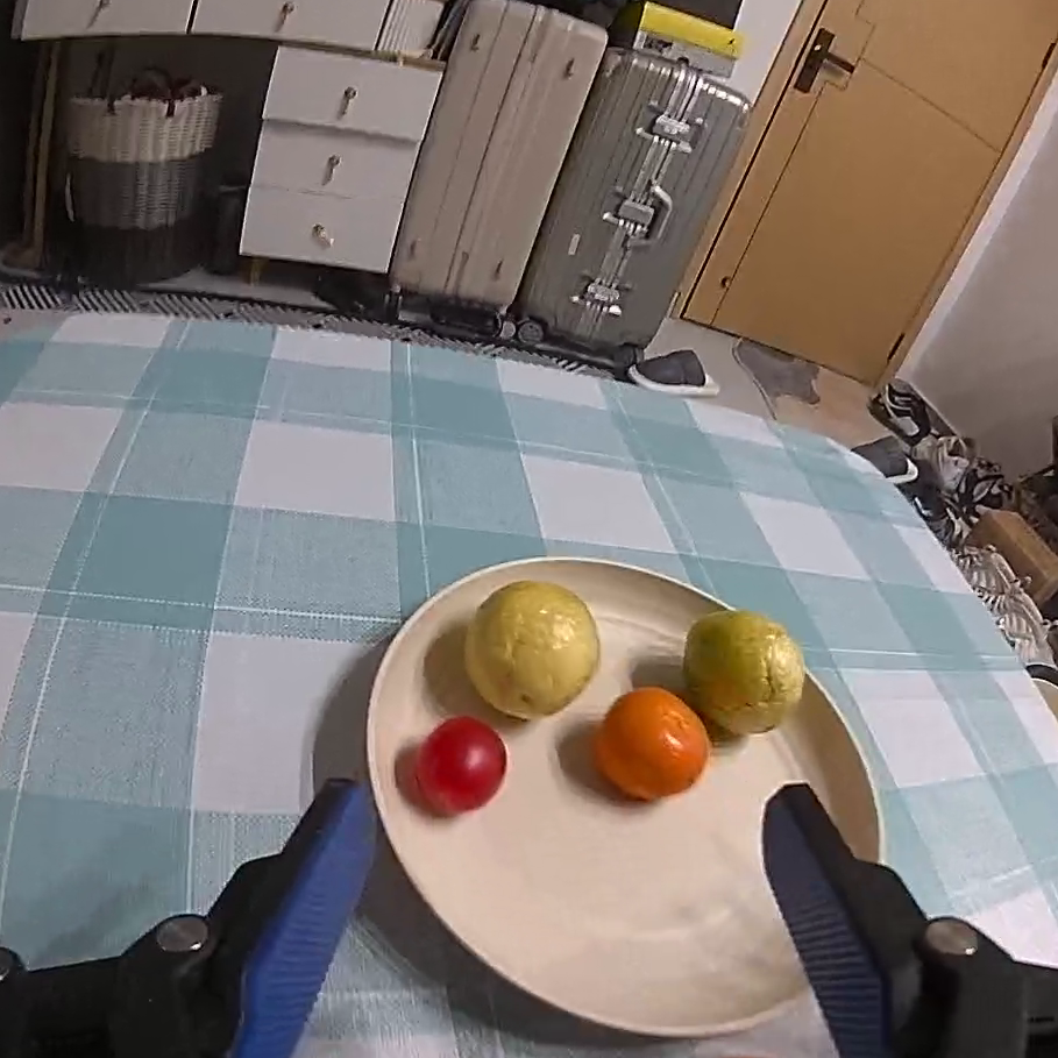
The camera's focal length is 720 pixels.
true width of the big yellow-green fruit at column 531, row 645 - 6.1 centimetres
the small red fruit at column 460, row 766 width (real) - 4.1 centimetres
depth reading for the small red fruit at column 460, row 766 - 27.3 centimetres
